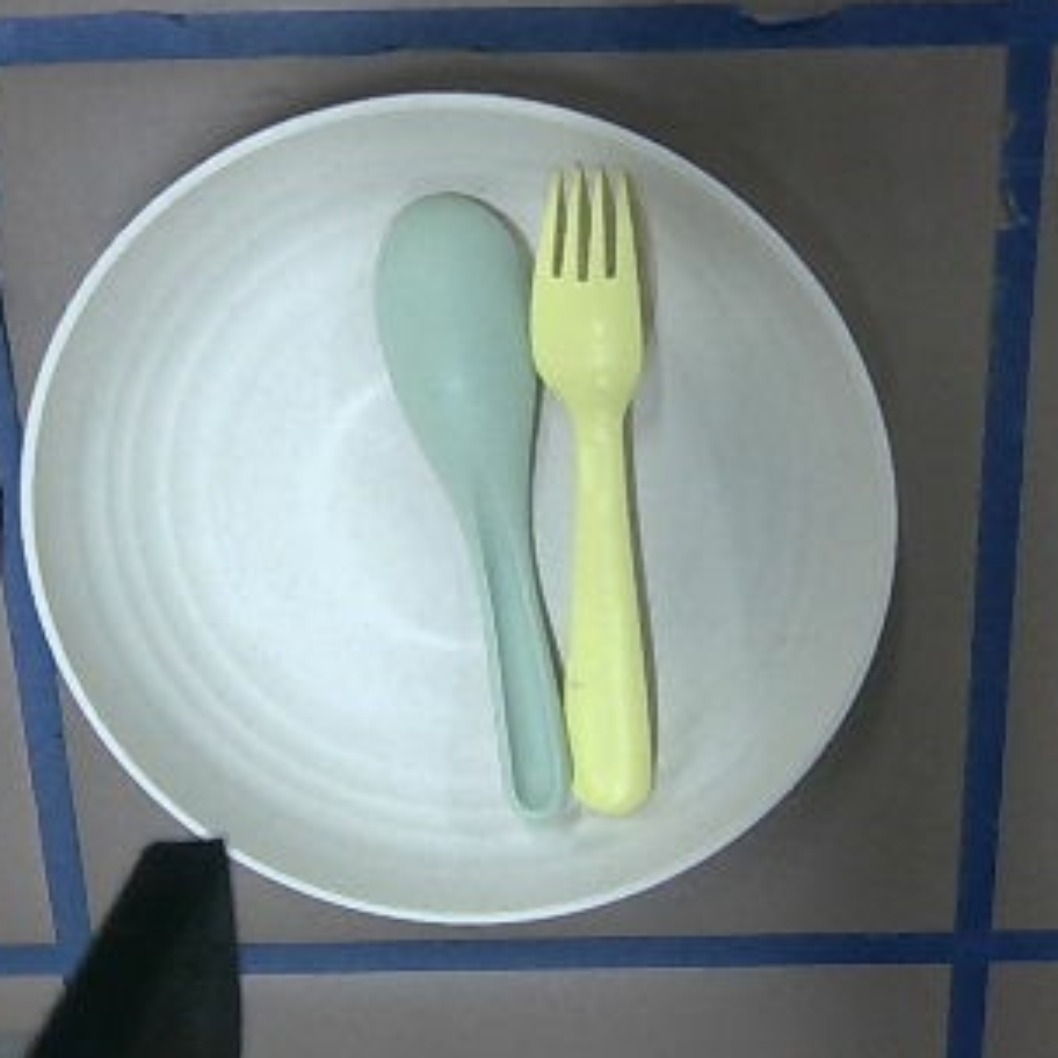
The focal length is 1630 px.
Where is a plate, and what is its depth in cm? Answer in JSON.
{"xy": [252, 569], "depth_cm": 40.0}
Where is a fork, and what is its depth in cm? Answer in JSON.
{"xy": [589, 259], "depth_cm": 35.8}
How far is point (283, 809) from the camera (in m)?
0.407
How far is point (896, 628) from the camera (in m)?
0.408
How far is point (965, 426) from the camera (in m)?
0.390
